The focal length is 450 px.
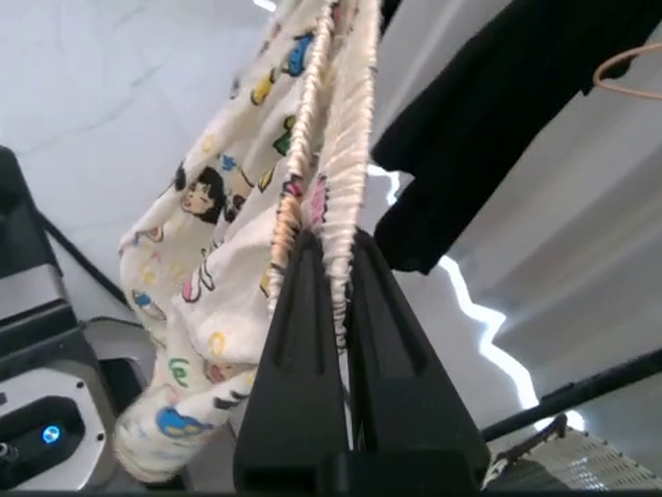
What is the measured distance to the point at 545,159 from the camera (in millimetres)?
1197

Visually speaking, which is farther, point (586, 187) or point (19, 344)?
point (586, 187)

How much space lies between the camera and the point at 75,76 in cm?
136.3

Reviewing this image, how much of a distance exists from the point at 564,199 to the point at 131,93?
4.303ft

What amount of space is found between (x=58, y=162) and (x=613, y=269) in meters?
1.48

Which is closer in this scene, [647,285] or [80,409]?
[80,409]

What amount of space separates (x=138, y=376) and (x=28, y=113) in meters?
0.99

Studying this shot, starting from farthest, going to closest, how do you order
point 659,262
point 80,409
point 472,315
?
point 472,315 > point 659,262 > point 80,409

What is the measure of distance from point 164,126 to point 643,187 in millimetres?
1276

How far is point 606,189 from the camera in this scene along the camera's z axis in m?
1.10

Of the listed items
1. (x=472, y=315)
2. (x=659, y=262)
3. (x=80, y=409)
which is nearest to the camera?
(x=80, y=409)

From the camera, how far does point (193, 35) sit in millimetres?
1648

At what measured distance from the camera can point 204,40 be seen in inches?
65.18

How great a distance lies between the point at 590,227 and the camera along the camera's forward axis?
1.15 m

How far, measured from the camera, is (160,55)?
152.3 cm

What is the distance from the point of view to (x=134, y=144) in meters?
1.29

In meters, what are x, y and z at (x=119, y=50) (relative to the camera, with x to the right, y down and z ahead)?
(-0.735, -0.688, 1.478)

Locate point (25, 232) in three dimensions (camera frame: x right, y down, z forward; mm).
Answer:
(-364, -19, 498)

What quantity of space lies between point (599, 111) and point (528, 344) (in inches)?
25.59

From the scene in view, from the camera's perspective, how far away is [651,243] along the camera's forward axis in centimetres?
105.5

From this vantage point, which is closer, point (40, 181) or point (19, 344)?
point (19, 344)

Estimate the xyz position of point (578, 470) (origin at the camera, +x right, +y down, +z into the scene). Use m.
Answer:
(0.442, 0.397, 0.832)

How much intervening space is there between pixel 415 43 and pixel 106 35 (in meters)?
1.06
